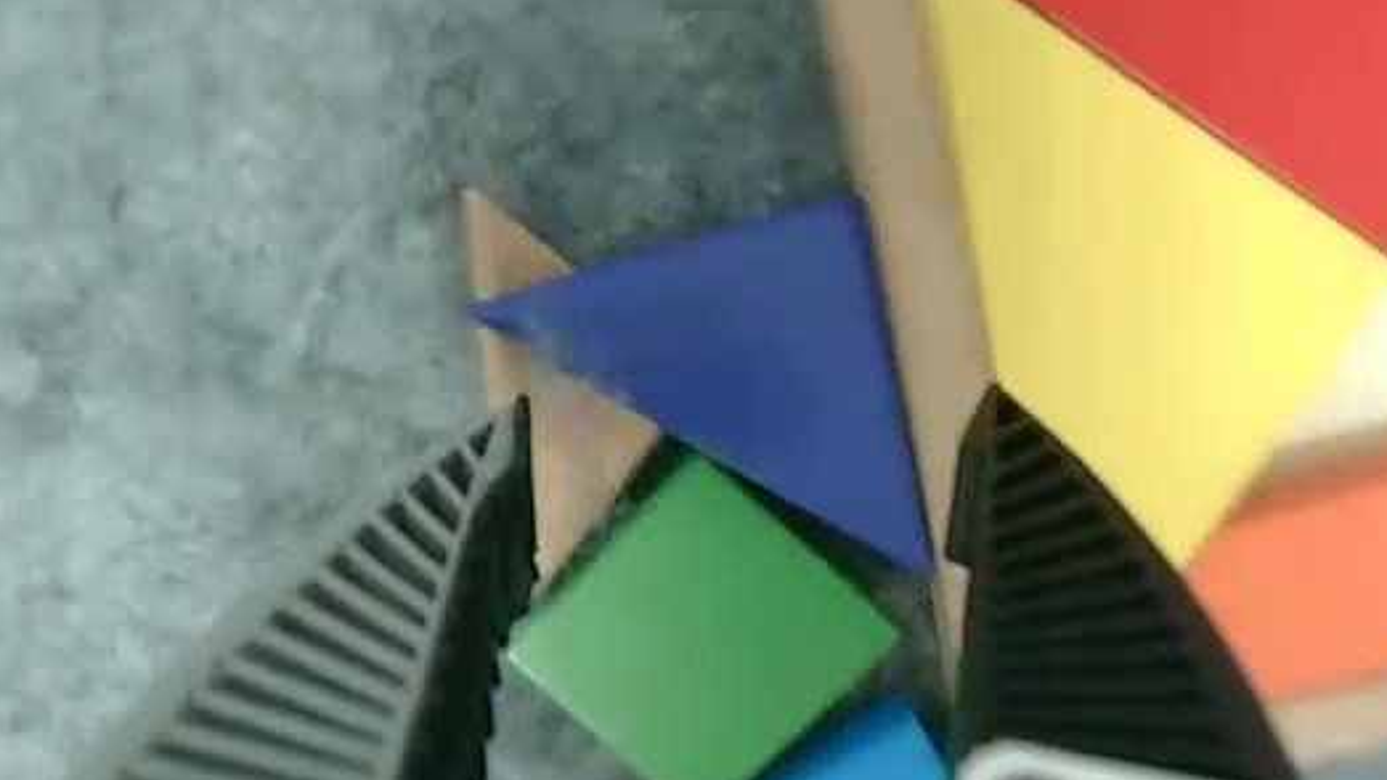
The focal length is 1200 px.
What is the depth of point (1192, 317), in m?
0.142
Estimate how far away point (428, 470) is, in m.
0.113
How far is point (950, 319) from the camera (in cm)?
14.3
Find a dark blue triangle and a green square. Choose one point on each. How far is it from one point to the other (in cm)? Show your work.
Dark blue triangle: at (741, 354), depth ≈ 14.0 cm
Green square: at (701, 632), depth ≈ 14.5 cm
Offset in the image plane ≈ 3.4 cm
Depth offset = 14.5 − 14.0 = 0.5 cm
Straight-line distance = √(offset in the image plane² + depth offset²) = √(3.4² + 0.5²) = 3.4 cm
